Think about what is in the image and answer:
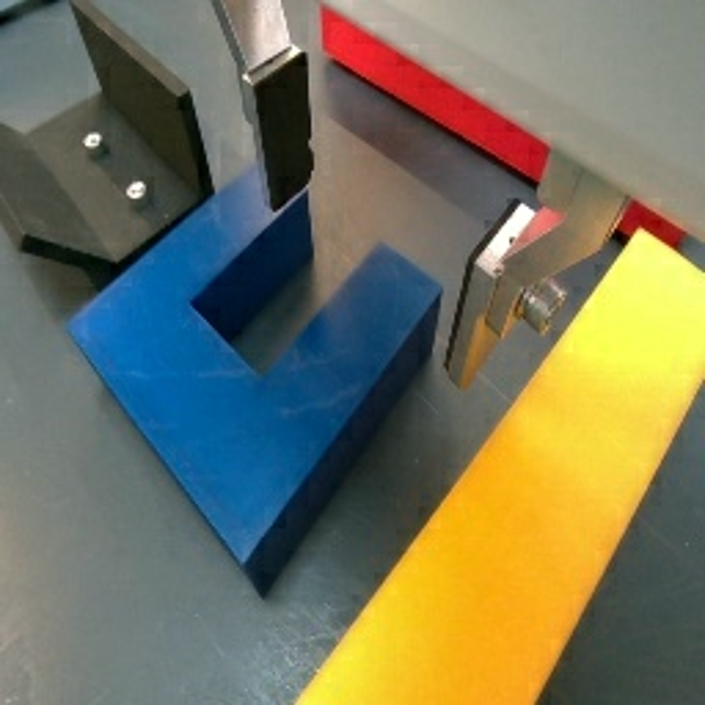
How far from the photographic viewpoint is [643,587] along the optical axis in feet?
0.453

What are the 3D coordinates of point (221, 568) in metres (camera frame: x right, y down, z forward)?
(-0.042, 0.055, 0.145)

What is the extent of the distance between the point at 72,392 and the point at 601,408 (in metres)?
0.198

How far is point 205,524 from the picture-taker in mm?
152

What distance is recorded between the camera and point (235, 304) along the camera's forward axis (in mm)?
181

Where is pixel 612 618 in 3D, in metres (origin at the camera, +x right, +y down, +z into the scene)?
(0.085, 0.063, 0.134)

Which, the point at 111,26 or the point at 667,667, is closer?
the point at 667,667

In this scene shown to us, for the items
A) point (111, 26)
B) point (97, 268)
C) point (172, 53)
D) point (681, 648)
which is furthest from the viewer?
point (172, 53)

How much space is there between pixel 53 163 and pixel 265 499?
0.708 ft

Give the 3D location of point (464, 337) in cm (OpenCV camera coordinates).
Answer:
(3.5, -0.3, 12.8)

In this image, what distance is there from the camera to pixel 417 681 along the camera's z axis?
97mm

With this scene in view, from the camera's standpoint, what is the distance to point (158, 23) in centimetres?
33.1

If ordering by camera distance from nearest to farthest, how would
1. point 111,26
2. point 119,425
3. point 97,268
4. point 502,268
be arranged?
point 502,268
point 119,425
point 97,268
point 111,26

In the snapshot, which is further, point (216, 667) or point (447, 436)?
point (447, 436)

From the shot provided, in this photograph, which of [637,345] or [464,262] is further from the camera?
[464,262]

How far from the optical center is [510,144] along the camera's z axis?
0.741ft

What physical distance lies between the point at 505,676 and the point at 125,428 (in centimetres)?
14.8

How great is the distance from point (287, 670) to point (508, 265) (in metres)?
0.109

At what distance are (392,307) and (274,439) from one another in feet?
0.182

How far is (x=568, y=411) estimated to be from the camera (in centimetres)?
12.6

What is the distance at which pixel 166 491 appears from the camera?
158 mm

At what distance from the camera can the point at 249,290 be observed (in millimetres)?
184

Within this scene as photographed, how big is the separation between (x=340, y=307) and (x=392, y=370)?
0.026 m
